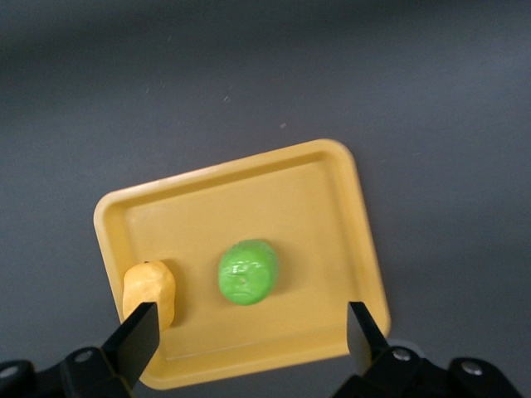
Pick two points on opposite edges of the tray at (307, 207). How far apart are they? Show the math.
Physical size ≈ 26.4 cm
Edges: (217, 165), (268, 369)
Apparent size = √((268 - 217)² + (369 - 165)²) = 210 px
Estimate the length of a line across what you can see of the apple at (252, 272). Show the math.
Physical size ≈ 7.0 cm
Edges: (218, 272), (278, 272)
Apparent size = 278 - 218 = 60 px
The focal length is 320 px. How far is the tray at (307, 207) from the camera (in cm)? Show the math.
Depth = focal length × physical size / apparent size = 320 × 26.4 / 210 = 40.2 cm
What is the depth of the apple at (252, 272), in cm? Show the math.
Depth = focal length × physical size / apparent size = 320 × 7.0 / 60 = 37.3 cm
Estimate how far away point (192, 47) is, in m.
0.408
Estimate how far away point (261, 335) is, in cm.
42.5
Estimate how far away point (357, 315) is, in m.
0.134
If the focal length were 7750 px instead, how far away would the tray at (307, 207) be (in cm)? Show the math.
Depth = focal length × physical size / apparent size = 7750 × 26.4 / 210 = 974.3 cm
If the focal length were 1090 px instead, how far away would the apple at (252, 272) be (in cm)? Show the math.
Depth = focal length × physical size / apparent size = 1090 × 7.0 / 60 = 127.2 cm
